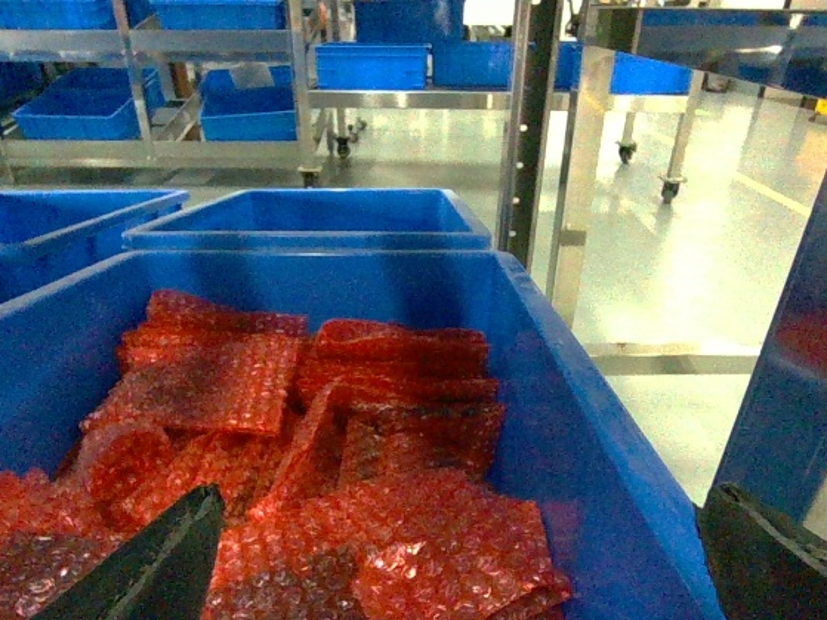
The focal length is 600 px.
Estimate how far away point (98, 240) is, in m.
0.694
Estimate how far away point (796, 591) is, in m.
0.079
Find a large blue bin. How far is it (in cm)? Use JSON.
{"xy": [250, 218], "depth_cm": 94.7}
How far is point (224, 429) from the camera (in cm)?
38.2
